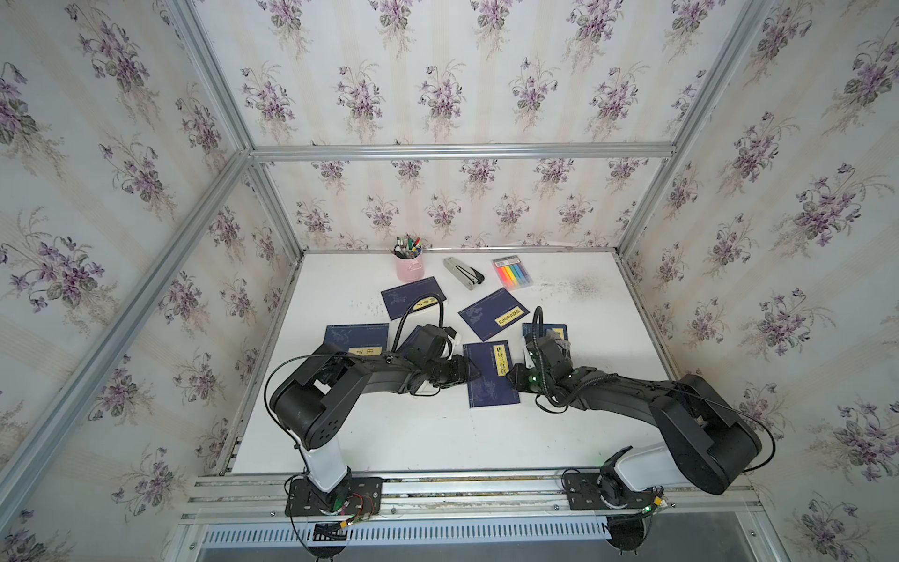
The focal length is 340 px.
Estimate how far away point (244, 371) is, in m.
0.967
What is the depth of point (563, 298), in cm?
111.5
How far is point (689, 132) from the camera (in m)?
0.918
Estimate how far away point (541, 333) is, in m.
0.836
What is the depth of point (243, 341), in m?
0.966
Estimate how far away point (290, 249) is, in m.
1.221
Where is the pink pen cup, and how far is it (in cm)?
(408, 270), 108.0 cm
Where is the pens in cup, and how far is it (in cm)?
(406, 248), 109.4 cm
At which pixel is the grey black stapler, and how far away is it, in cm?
(466, 275), 113.5 cm
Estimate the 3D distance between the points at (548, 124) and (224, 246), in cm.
93.4
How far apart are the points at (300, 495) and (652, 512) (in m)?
0.746
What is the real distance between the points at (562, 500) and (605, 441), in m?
0.182
